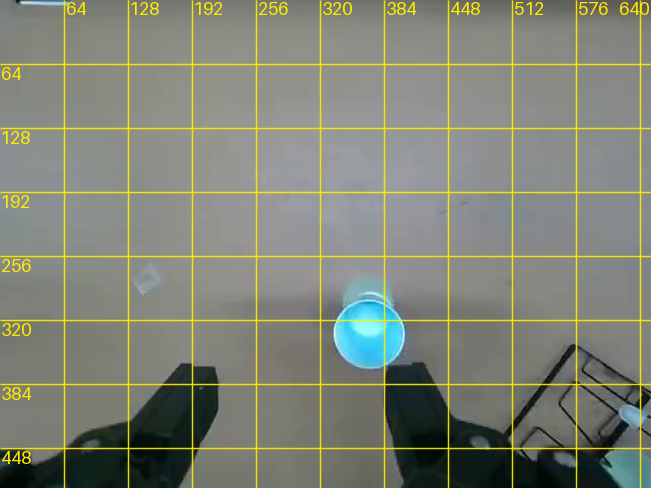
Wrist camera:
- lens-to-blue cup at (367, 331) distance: 52.3 cm
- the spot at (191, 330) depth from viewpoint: 60.4 cm
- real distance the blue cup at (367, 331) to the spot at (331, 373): 11.9 cm
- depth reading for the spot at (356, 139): 58.1 cm
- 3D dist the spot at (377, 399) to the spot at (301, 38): 55.2 cm
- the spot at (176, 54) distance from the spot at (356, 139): 30.1 cm
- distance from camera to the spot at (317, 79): 58.0 cm
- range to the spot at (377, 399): 59.6 cm
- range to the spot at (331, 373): 59.7 cm
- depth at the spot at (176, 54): 58.7 cm
